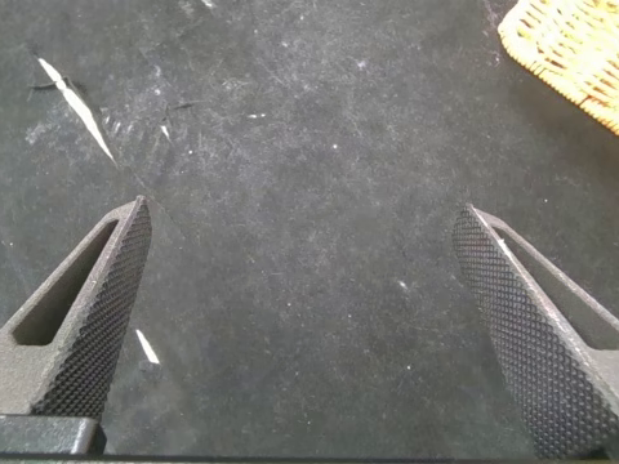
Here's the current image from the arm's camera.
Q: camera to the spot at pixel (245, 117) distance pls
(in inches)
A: 10.2
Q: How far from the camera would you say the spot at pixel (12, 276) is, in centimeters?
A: 22.9
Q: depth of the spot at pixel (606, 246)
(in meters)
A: 0.222
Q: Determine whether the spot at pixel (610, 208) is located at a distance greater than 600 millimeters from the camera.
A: No.
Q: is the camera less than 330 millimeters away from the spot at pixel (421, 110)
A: Yes.
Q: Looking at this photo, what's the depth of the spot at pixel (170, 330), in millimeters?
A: 219
